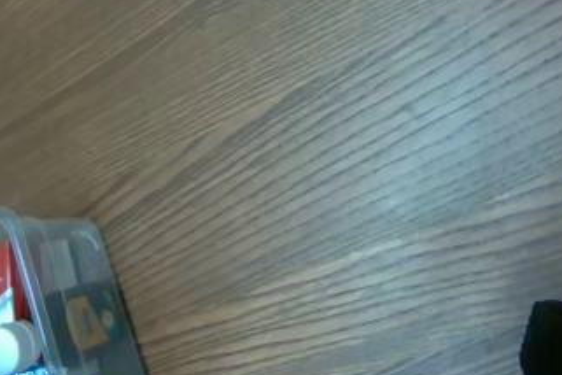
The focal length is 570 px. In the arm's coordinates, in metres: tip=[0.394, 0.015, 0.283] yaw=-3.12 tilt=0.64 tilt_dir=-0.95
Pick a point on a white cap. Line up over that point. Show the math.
White cap: at (11, 339)
Spot straight below the gripper: (423, 216)
Offset right in the image ≈ -0.271 m
Offset up in the image ≈ -0.091 m
Image right, in the arm's axes = (cos(yaw), sin(yaw)) = (cos(-3.12), sin(-3.12)) = (-1.000, -0.022)
Image up, in the arm's axes = (-sin(yaw), cos(yaw)) = (0.022, -1.000)
Move = offset right * image right + offset up * image up = -0.271 * (-1.000, -0.022) + (-0.091) * (0.022, -1.000) = (0.269, 0.097) m
Target = tip + move = (0.394, 0.015) + (0.269, 0.097) = (0.663, 0.112) m
Length of the move = sqrt(0.269^2 + 0.097^2) = 0.286 m
Already lined up (within 0.02 m)? 0.286 >= 0.02, so no
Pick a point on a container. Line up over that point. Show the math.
Container: at (77, 316)
Spot straight below the gripper: (423, 216)
Offset right in the image ≈ -0.231 m
Offset up in the image ≈ -0.076 m
Image right, in the arm's axes = (cos(yaw), sin(yaw)) = (cos(-3.12), sin(-3.12)) = (-1.000, -0.022)
Image up, in the arm's axes = (-sin(yaw), cos(yaw)) = (0.022, -1.000)
Move = offset right * image right + offset up * image up = -0.231 * (-1.000, -0.022) + (-0.076) * (0.022, -1.000) = (0.229, 0.081) m
Target = tip + move = (0.394, 0.015) + (0.229, 0.081) = (0.623, 0.096) m
Length of the move = sqrt(0.229^2 + 0.081^2) = 0.243 m
Already lined up (within 0.02 m)? 0.243 >= 0.02, so no
